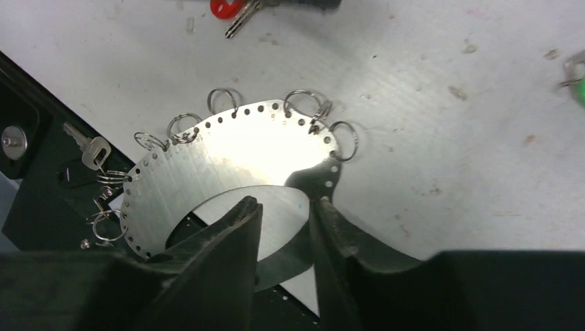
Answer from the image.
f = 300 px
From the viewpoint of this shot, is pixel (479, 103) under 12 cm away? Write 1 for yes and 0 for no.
0
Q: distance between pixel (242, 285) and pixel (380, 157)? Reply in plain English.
About 10.6 cm.
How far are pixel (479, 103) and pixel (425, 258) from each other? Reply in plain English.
About 9.0 cm.
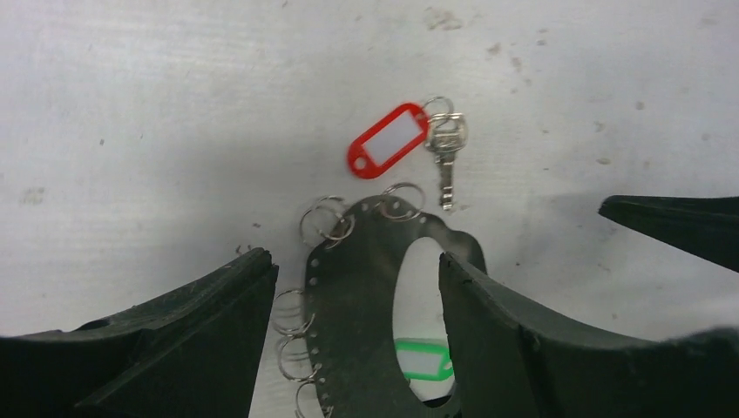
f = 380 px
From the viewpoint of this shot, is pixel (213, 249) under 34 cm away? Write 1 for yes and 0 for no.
1
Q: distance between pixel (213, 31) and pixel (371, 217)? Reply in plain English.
About 11.2 cm.
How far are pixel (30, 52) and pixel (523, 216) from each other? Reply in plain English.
About 25.1 cm.
